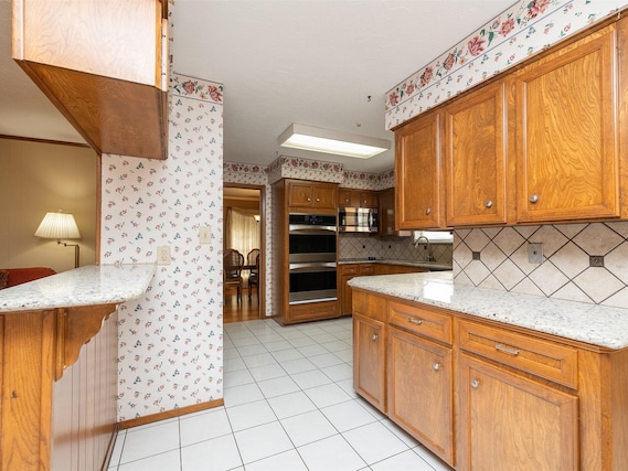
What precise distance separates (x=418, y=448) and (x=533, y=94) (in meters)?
1.98

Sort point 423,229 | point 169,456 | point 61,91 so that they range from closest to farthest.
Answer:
point 61,91, point 169,456, point 423,229

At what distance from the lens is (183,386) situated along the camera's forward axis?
6.76 feet

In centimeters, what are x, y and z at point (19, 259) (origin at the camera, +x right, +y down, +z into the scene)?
(-350, 29, 349)

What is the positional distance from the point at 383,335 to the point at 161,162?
191cm

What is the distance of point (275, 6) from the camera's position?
149 cm

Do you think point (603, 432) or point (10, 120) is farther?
point (10, 120)

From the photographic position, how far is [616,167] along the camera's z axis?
1.13 metres

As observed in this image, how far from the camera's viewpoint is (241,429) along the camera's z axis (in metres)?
1.88

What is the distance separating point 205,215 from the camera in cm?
214

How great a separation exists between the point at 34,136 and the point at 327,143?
3464 mm

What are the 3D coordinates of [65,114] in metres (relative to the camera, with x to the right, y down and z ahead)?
(-1.12, -0.55, 1.32)

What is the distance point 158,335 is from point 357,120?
2547 mm

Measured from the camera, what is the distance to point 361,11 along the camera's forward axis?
4.99 ft

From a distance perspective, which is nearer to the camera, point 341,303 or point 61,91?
point 61,91

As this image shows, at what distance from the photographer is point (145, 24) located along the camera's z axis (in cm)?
104

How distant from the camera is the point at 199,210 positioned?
2120 millimetres

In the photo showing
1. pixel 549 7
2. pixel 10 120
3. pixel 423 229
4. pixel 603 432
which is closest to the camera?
pixel 603 432

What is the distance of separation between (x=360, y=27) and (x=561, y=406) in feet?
6.49

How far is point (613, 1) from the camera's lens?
3.68ft

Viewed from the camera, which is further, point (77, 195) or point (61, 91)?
point (77, 195)

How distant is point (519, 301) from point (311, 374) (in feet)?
6.01

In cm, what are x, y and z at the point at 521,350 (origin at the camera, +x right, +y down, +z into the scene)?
(82, 45, 115)
